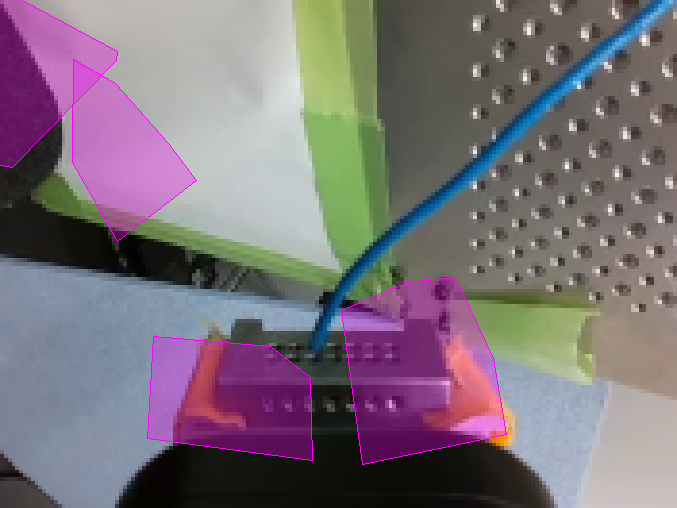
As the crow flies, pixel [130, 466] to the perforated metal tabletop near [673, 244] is 590 millimeters.
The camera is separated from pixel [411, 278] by 384 millimeters.
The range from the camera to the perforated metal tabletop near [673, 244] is 284 millimeters.
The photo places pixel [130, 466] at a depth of 679 millimeters.
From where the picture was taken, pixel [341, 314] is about 427 millimeters away.
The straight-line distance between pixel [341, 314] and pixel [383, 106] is 168 millimeters.
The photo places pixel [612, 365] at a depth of 359 millimeters.
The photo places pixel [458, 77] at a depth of 272 millimeters.
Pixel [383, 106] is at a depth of 301 millimeters.
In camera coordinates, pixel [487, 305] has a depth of 366 millimeters.
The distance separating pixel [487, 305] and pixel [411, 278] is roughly 47 millimeters.
